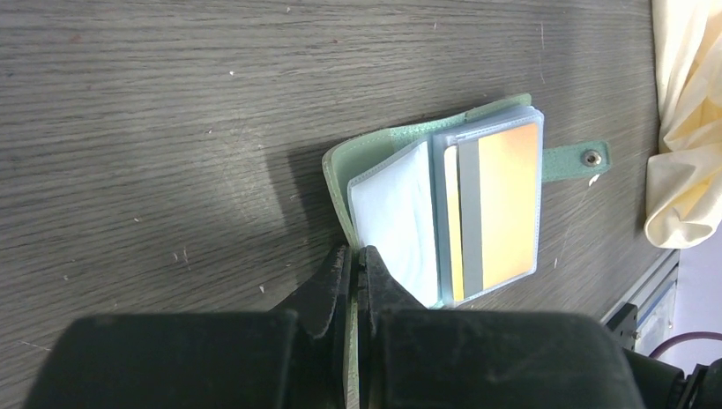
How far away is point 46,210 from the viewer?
0.331 feet

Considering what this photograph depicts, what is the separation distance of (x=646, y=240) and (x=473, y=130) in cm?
41.0

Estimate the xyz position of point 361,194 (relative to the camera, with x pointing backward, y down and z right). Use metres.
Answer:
(-0.139, -0.004, 0.000)

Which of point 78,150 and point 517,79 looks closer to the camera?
point 78,150

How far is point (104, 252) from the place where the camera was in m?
0.110

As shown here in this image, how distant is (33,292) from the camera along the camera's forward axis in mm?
101

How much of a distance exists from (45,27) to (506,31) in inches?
8.44

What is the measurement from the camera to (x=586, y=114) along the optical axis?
11.93 inches

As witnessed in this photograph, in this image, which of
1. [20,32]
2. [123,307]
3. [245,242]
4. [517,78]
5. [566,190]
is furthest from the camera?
[566,190]

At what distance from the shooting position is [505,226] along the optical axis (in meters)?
0.197

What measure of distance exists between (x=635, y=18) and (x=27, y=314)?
1.500 ft

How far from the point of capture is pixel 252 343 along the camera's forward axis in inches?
1.26

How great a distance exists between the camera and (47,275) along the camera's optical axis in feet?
0.337

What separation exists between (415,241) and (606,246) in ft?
0.964

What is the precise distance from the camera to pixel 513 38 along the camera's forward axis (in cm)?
22.6

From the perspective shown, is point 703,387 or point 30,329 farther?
point 703,387

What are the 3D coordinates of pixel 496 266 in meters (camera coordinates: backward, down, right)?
(-0.204, 0.033, 0.073)

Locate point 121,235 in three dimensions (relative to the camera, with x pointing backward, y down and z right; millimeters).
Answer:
(-113, 9, -72)

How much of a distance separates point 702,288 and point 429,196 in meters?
0.621

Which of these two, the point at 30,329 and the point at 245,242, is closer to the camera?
the point at 30,329

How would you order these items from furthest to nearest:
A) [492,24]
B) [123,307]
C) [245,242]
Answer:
[492,24] > [245,242] > [123,307]

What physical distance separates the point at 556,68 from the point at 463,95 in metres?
0.108

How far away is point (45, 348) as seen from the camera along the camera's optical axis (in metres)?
0.104
